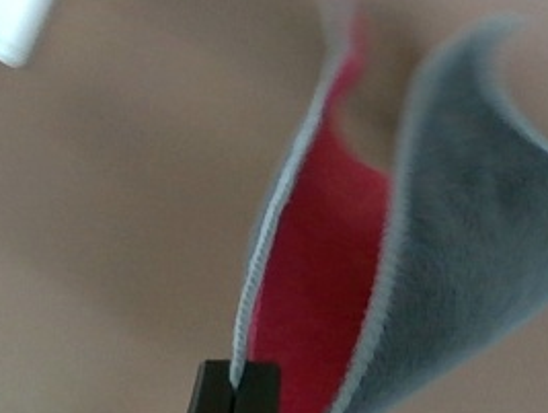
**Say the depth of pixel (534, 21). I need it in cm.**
It's roughly 46.9 centimeters from the lens.

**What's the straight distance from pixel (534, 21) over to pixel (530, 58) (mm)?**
23 millimeters

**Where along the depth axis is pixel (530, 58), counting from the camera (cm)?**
The depth is 47.8 centimeters.

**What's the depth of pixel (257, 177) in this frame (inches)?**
Pixel (257, 177) sits about 21.6 inches away.

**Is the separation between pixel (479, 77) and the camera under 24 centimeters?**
no

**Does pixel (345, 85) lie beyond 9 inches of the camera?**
yes

